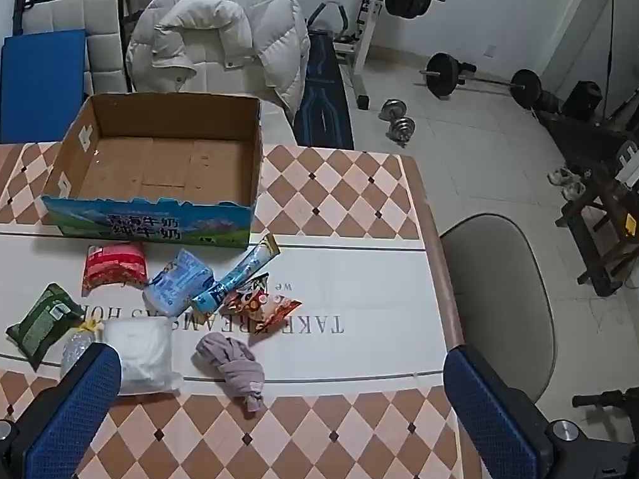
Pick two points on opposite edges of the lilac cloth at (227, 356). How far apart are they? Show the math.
Real size ≈ 10.2 cm
Edges: (208, 334), (262, 396)
Size in the image = √((262 − 208)² + (396 − 334)²) = 82 px
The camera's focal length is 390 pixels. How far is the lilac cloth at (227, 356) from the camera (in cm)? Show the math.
Distance from the camera = focal length × real size ÷ size in the image = 390 × 10.2 ÷ 82 = 48.5 cm
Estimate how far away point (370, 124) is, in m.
1.85
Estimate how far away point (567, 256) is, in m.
1.57
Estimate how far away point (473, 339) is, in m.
0.55
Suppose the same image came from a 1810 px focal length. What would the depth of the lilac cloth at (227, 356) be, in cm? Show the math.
Distance from the camera = focal length × real size ÷ size in the image = 1810 × 10.2 ÷ 82 = 225.1 cm
